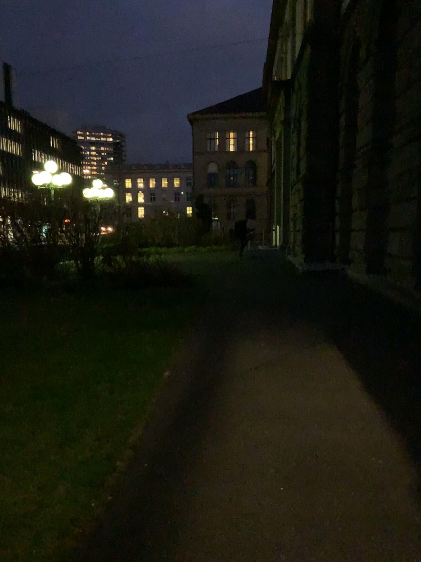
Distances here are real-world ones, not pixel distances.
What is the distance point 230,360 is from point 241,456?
2.01 m

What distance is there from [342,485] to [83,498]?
56.2 inches

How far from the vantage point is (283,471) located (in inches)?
109

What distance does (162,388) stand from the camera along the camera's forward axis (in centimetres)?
419

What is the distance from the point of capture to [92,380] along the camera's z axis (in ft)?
14.3

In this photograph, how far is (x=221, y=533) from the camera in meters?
2.26

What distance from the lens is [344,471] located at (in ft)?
8.96

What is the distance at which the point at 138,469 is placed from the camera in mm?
2824

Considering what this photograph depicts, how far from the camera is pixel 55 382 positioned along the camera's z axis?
14.0 feet

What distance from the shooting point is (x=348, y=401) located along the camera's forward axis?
3756 millimetres

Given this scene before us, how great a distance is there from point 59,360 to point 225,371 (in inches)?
69.3

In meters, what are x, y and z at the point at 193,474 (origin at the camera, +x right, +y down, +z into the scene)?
(-0.10, 1.18, 2.76)

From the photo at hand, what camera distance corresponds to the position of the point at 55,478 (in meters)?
2.70

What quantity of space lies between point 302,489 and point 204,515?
0.58 meters

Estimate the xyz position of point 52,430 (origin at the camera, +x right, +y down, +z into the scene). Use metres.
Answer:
(-1.12, 1.11, 3.32)

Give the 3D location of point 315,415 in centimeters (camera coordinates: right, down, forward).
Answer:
(81, 106, 353)
